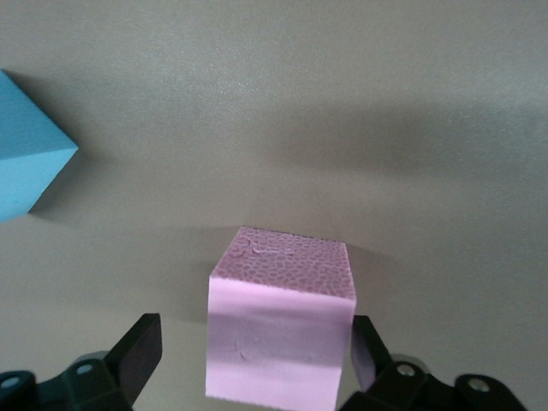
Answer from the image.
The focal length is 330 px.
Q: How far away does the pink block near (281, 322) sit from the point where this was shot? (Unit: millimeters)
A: 137
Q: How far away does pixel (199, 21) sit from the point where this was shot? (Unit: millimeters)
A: 162
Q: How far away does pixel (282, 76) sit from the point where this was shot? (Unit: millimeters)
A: 165
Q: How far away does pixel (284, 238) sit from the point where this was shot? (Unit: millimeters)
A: 180
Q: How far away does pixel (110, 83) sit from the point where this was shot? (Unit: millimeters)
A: 177
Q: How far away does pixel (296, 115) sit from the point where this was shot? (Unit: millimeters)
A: 169
